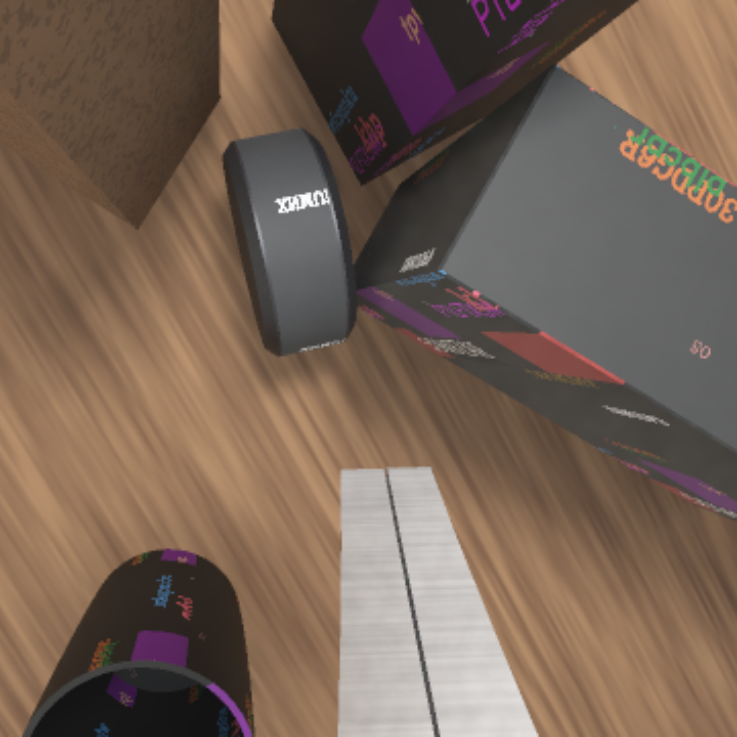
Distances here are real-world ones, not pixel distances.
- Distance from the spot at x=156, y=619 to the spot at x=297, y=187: 156 mm
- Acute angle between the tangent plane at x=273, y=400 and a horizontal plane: 0°
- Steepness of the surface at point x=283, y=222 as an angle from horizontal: 6°
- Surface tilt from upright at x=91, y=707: 2°
